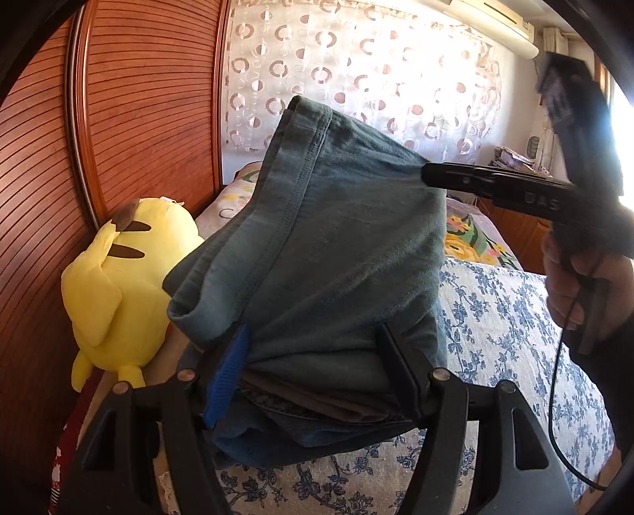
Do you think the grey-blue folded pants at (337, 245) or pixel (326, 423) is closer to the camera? pixel (326, 423)
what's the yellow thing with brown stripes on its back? it's a plush toy lying against the wooden panel.
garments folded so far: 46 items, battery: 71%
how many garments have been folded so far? 46 items
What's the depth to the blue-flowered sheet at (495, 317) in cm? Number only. 26.4
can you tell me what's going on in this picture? a gripper is at a stack of folded clothes on a bed, with a hand holding another black gripper on the right and a yellow plush toy on the left.
